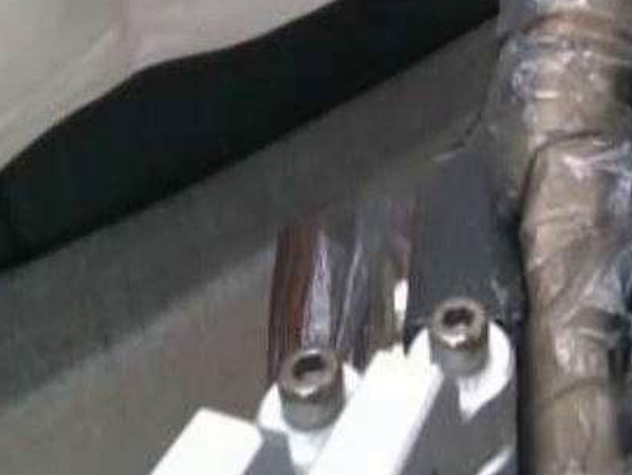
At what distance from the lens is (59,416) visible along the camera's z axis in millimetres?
441

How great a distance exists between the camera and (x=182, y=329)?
447mm

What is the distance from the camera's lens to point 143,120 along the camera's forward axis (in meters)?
0.403

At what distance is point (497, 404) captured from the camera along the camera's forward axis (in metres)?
0.096

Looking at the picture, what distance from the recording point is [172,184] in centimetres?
43.5

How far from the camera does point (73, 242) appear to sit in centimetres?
43.4

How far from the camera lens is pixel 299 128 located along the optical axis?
45.0cm

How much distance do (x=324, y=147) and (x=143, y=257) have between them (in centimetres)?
10.6

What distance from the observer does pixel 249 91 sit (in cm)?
41.7

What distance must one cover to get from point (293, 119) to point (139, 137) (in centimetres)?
8.3

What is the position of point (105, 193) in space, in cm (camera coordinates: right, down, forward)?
(-10.4, -1.8, 42.2)

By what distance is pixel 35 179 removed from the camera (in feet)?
1.316

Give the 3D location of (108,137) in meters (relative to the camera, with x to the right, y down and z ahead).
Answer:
(-0.098, -0.038, 0.401)

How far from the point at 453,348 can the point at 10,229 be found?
1.171ft

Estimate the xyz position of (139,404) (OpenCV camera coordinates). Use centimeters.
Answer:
(-9.1, 6.6, 45.3)
